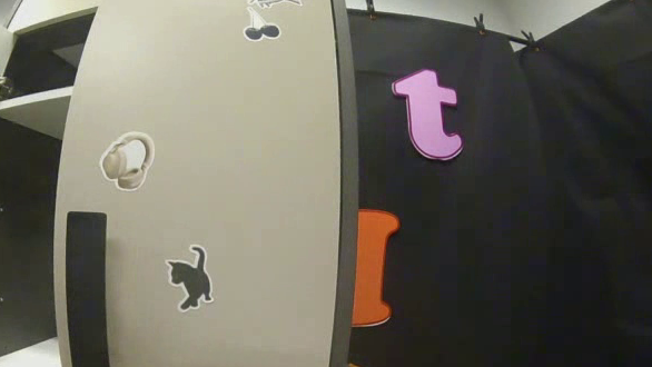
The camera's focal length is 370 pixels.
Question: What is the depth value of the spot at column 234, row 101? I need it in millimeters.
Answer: It's about 348 millimeters away.

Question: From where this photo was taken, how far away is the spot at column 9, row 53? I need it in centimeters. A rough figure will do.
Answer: Close to 37 centimeters.

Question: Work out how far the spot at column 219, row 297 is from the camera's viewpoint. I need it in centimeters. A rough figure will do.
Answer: Somewhere near 30 centimeters.

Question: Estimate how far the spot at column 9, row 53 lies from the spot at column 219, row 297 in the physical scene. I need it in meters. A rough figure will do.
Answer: Around 0.55 meters, point to point.

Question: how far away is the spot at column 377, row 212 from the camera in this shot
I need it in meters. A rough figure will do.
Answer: Estimated at 0.89 meters.

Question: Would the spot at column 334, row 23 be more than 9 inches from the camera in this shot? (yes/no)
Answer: yes

